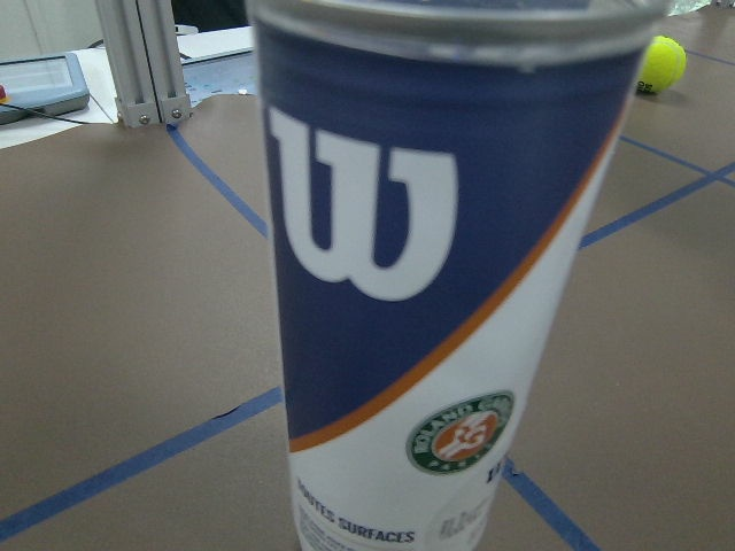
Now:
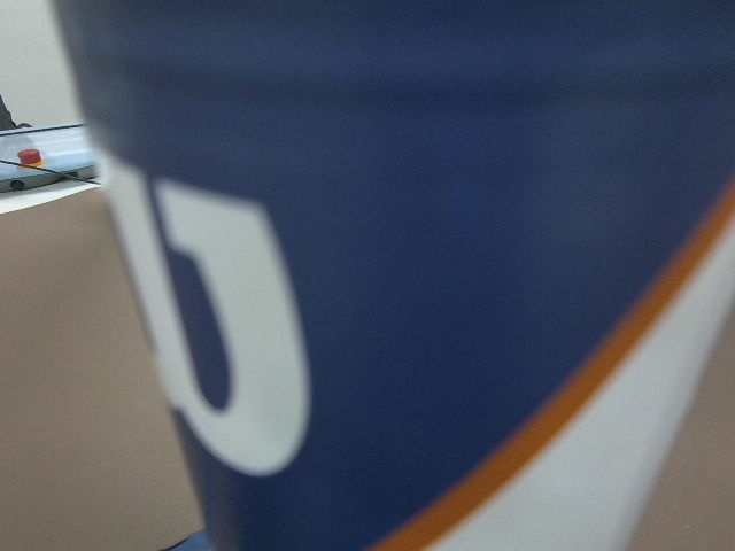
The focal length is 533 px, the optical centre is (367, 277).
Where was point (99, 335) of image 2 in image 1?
[124, 259]
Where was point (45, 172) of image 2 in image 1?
[12, 109]
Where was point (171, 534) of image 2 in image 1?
[224, 406]
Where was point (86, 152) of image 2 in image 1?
[51, 88]
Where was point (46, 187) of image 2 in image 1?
[17, 124]
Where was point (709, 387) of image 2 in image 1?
[638, 291]
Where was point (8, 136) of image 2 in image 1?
out of view
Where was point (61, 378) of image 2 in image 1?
[99, 294]
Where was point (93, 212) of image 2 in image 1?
[88, 149]
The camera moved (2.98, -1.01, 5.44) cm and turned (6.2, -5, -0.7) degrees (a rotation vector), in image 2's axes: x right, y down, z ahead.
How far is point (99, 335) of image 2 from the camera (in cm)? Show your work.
Match in image 1: (124, 259)
Lens distortion: small
Without the rotation = (124, 259) rotated by (-6.2, 5, 0.7) degrees = (178, 314)
Parallax in x = 178 − 99 = 79 px
Pixels from centre = 178 − 367 = -189 px
Depth = (focal length × move right − pixels from centre × move ahead) / parallax = (533 × 2.98 − (-189) × 5.44) / 79 = (1588.34 − (-1028.16)) / 79 = 2616.5 / 79 = 33.1 cm
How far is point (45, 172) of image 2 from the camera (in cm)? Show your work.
Match in image 1: (12, 109)
Lens distortion: small
Without the rotation = (12, 109) rotated by (-6.2, 5, 0.7) degrees = (85, 174)
Parallax in x = 85 − 45 = 40 px
Pixels from centre = 85 − 367 = -282 px
Depth = (focal length × move right − pixels from centre × move ahead) / parallax = (533 × 2.98 − (-282) × 5.44) / 40 = (1588.34 − (-1534.08)) / 40 = 3122.42 / 40 = 78.1 cm
